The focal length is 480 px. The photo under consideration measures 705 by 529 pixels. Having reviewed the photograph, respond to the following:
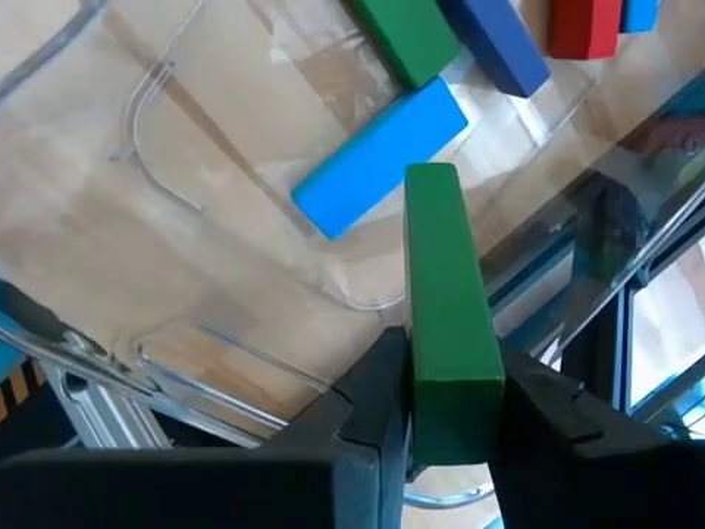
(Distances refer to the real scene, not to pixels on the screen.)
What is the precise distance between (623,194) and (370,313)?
0.439ft

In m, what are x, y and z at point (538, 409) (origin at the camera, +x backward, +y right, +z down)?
(-0.067, 0.027, 0.021)

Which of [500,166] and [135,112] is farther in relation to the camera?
[500,166]

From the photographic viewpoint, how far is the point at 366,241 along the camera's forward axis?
222mm

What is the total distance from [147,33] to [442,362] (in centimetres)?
15.9

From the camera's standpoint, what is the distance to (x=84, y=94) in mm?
173

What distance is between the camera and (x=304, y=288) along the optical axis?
224mm

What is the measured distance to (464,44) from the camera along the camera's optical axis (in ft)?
0.628

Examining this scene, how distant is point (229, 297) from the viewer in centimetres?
21.7

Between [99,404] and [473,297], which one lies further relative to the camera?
[99,404]

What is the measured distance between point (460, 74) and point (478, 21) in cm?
3.2

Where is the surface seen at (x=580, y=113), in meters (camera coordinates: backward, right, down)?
(-0.223, 0.112, -0.074)

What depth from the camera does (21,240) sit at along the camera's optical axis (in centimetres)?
18.8

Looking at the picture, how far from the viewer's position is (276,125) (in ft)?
0.629

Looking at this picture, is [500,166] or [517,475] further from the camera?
[500,166]

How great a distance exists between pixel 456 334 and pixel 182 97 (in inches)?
5.78

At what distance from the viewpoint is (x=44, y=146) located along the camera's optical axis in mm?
177

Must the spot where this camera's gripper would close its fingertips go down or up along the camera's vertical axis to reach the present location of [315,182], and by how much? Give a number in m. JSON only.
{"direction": "up", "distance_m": 0.051}

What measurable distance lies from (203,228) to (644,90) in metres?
0.222

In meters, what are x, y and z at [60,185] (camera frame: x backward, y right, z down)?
(-0.183, -0.106, -0.029)

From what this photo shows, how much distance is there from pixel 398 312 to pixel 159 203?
120 mm

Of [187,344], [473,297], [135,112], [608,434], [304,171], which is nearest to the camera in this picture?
[608,434]

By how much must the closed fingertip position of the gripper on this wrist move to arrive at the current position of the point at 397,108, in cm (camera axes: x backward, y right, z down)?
(-7.9, -0.3, -8.1)

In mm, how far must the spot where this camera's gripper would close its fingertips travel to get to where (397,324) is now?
137

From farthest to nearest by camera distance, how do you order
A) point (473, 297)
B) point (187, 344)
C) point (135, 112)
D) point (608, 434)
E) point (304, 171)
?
point (187, 344) > point (304, 171) > point (135, 112) > point (473, 297) > point (608, 434)

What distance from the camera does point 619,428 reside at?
59 millimetres

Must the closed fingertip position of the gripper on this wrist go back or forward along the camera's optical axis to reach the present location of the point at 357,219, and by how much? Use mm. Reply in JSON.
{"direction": "forward", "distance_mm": 91}
